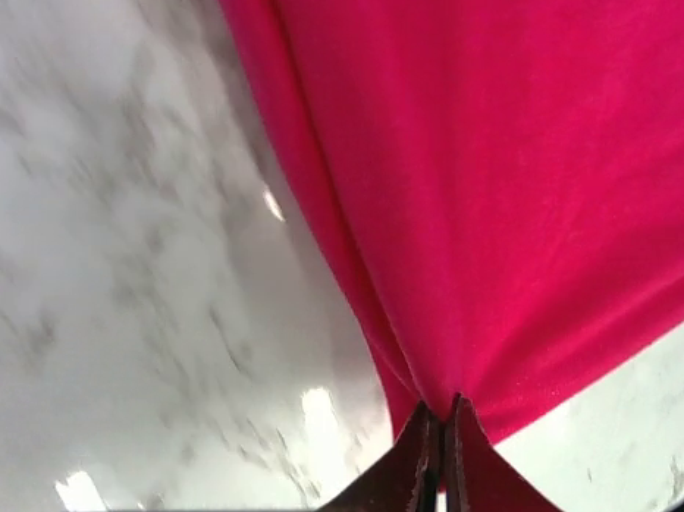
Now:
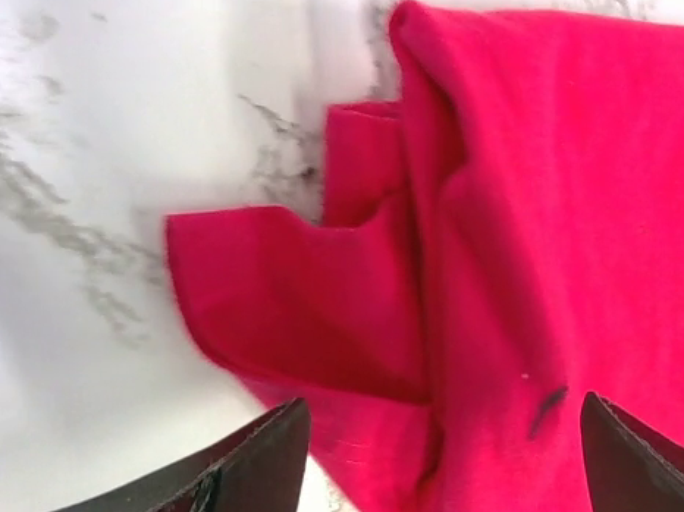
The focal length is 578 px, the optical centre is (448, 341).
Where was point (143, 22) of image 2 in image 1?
out of view
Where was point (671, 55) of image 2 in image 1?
out of view
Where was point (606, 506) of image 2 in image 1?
on the gripper
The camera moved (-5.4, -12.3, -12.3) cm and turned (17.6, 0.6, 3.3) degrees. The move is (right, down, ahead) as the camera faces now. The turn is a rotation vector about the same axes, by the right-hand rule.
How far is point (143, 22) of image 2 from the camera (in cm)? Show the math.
Match in image 1: out of view, so can't triangulate
Depth by eye ≈ 13.1 cm
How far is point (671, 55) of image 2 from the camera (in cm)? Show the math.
Match in image 1: out of view, so can't triangulate
Depth by eye ≈ 17.5 cm
